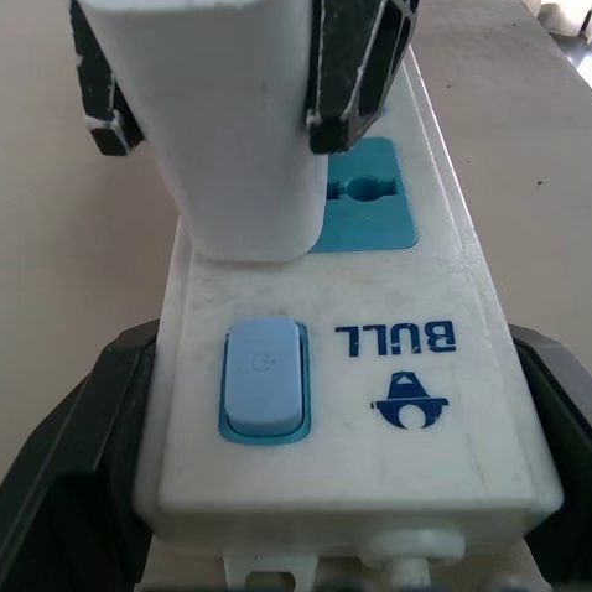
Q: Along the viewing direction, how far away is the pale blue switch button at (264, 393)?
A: About 7.2 centimetres.
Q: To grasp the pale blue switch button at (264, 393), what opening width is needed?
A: About 1.2 centimetres.
